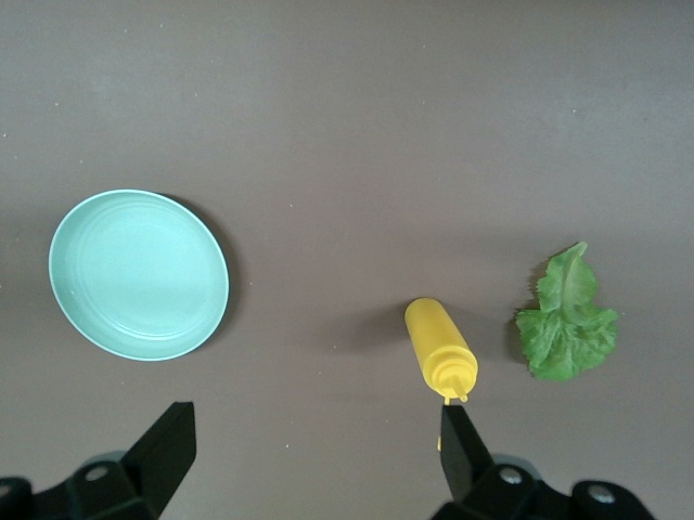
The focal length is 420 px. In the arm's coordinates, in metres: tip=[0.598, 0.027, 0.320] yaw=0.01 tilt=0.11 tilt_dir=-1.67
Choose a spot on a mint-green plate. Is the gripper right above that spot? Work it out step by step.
Mint-green plate: at (138, 268)
Where the gripper would land: (340, 250)
Gap right in the picture ~ -0.232 m
Gap up in the picture ~ -0.016 m
Picture right, in the arm's axes = (cos(yaw), sin(yaw)) = (cos(0.01), sin(0.01)) = (1.000, 0.010)
Picture up, in the arm's axes = (-sin(yaw), cos(yaw)) = (-0.010, 1.000)
Move = gap right * picture right + gap up * picture up = -0.232 * (1.000, 0.010) + (-0.016) * (-0.010, 1.000) = (-0.232, -0.018) m
New position = tip + move = (0.598, 0.027) + (-0.232, -0.018) = (0.366, 0.009) m
Distance to move = sqrt((-0.232)**2 + (-0.018)**2) = 0.233 m
Lined up (within 0.02 m)? 0.233 >= 0.02, so no
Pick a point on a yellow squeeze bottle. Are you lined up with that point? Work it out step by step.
Yellow squeeze bottle: at (447, 360)
Where the gripper would land: (340, 250)
Gap right in the picture ~ 0.091 m
Gap up in the picture ~ -0.067 m
Picture right, in the arm's axes = (cos(yaw), sin(yaw)) = (cos(0.01), sin(0.01)) = (1.000, 0.010)
Picture up, in the arm's axes = (-sin(yaw), cos(yaw)) = (-0.010, 1.000)
Move = gap right * picture right + gap up * picture up = 0.091 * (1.000, 0.010) + (-0.067) * (-0.010, 1.000) = (0.092, -0.066) m
New position = tip + move = (0.598, 0.027) + (0.092, -0.066) = (0.690, -0.039) m
Distance to move = sqrt(0.092**2 + (-0.066)**2) = 0.113 m
Lined up (within 0.02 m)? 0.113 >= 0.02, so no
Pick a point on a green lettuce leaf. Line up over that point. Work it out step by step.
Green lettuce leaf: at (567, 335)
Where the gripper would land: (340, 250)
Gap right in the picture ~ 0.266 m
Gap up in the picture ~ -0.105 m
Picture right, in the arm's axes = (cos(yaw), sin(yaw)) = (cos(0.01), sin(0.01)) = (1.000, 0.010)
Picture up, in the arm's axes = (-sin(yaw), cos(yaw)) = (-0.010, 1.000)
Move = gap right * picture right + gap up * picture up = 0.266 * (1.000, 0.010) + (-0.105) * (-0.010, 1.000) = (0.267, -0.102) m
New position = tip + move = (0.598, 0.027) + (0.267, -0.102) = (0.865, -0.075) m
Distance to move = sqrt(0.267**2 + (-0.102)**2) = 0.286 m
Lined up before the move (within 0.02 m)? 0.286 >= 0.02, so no
